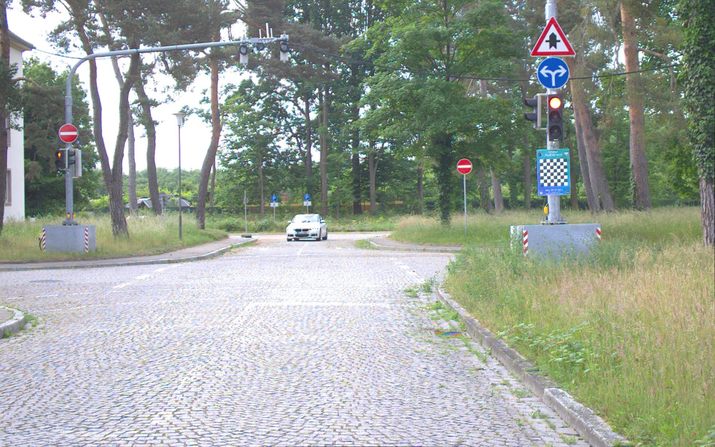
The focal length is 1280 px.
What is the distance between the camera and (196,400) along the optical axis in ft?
33.2

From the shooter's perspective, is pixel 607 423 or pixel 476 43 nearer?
pixel 607 423

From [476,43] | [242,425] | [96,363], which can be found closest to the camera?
[242,425]

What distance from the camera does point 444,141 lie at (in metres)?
54.4

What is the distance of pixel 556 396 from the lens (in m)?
10.4

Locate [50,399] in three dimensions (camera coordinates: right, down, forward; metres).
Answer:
(-2.50, 1.47, 10.47)

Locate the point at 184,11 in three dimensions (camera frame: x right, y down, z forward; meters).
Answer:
(-6.28, -7.57, 46.90)

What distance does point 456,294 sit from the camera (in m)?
20.9

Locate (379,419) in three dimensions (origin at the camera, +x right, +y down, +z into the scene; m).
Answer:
(0.18, 1.46, 9.39)

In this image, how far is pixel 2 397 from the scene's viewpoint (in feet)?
35.4

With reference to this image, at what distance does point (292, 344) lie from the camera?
14126 mm

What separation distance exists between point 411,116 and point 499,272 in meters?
34.8

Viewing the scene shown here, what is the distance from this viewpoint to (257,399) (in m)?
10.3

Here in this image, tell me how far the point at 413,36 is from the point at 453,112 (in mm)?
3492

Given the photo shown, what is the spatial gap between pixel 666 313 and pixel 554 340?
3.10m

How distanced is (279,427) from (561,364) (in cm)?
314

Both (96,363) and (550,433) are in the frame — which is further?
(96,363)

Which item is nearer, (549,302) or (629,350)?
(629,350)

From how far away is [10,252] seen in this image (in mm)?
38295

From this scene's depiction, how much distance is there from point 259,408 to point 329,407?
21.4 inches

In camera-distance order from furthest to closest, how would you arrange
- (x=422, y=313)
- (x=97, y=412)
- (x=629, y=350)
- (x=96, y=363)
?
(x=422, y=313), (x=96, y=363), (x=629, y=350), (x=97, y=412)

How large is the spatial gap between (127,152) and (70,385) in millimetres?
37135

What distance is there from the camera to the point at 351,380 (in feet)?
37.3
